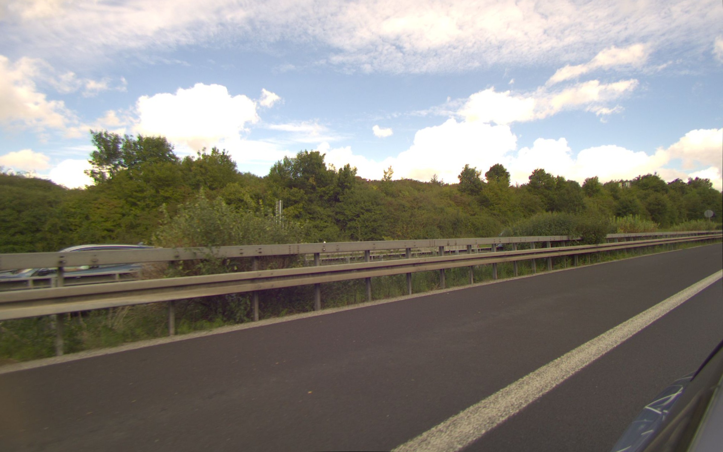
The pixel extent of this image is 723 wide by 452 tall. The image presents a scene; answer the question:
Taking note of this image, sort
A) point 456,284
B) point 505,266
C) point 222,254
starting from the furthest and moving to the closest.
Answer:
point 505,266 → point 456,284 → point 222,254

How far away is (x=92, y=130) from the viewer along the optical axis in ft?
131

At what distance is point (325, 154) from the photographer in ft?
165

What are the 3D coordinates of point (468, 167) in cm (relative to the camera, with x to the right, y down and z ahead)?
(2007, -931, 6705)

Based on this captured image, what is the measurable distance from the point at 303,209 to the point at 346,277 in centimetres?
3790

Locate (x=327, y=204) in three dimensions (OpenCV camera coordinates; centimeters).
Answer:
(-372, -208, 4810)

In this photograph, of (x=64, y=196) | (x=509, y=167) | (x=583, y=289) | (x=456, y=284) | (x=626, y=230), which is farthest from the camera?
(x=509, y=167)

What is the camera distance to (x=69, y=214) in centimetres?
3448

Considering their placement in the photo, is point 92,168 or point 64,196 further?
point 92,168

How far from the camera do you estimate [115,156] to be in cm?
4112

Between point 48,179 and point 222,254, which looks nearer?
point 222,254

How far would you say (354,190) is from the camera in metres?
49.4

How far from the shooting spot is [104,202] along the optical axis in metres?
36.4

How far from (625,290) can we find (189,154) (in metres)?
46.0

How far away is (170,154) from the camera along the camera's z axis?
4359cm

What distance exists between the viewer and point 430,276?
996 cm

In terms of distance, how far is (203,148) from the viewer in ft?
146

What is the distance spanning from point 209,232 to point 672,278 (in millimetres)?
12110

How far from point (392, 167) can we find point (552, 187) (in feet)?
128

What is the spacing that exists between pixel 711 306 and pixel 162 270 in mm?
9624

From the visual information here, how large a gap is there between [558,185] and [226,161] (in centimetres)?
6758

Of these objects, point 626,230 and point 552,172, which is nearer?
point 626,230

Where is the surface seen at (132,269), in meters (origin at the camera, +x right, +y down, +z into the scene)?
(-4.36, 0.89, 7.26)
